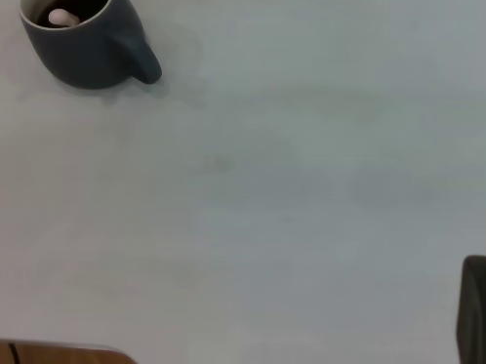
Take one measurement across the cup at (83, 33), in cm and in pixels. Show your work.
Actual span ≈ 9.3 cm
Edges: (38, 56), (134, 8)
Span in pixels = √((134 − 38)² + (56 − 8)²) = 107 px
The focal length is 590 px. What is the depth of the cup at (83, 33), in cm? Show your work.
Depth = focal length × actual span ÷ span in pixels = 590 × 9.3 ÷ 107 = 51.3 cm
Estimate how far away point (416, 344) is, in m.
0.45
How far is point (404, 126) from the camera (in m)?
0.55
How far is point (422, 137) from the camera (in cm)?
54.0
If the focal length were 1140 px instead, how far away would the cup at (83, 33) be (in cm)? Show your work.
Depth = focal length × actual span ÷ span in pixels = 1140 × 9.3 ÷ 107 = 99.1 cm
